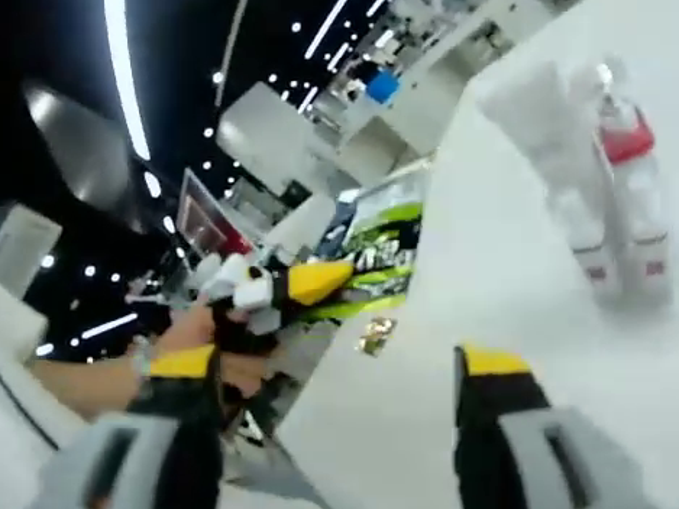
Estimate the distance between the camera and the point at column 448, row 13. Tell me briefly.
Looks like 142.0 inches.
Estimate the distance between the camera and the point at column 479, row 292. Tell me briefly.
Looks like 12.8 inches.
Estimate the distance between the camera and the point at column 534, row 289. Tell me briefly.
Looks like 10.1 inches.
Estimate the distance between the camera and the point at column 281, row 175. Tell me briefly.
Looks like 177.3 inches.
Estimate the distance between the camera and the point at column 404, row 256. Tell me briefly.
Looks like 7.9 inches.
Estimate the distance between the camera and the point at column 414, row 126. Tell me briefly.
Looks like 103.7 inches.
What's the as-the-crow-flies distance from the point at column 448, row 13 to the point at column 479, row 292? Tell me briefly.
Looks like 213.9 inches.
